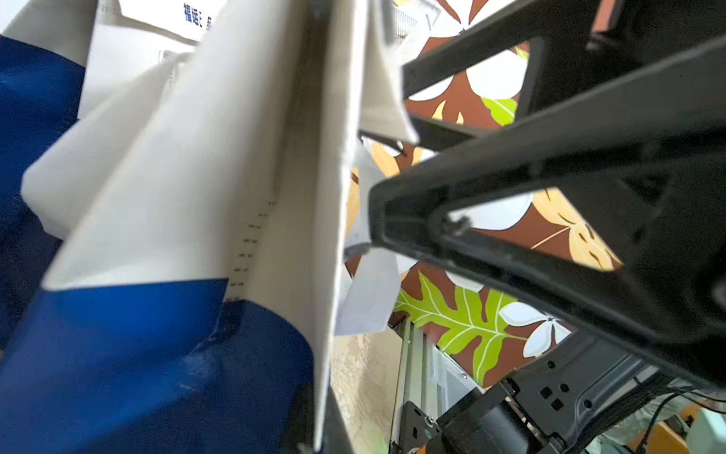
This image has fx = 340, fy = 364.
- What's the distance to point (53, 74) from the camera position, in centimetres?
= 17.3
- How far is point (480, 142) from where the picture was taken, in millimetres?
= 67
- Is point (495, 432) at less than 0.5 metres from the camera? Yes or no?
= Yes
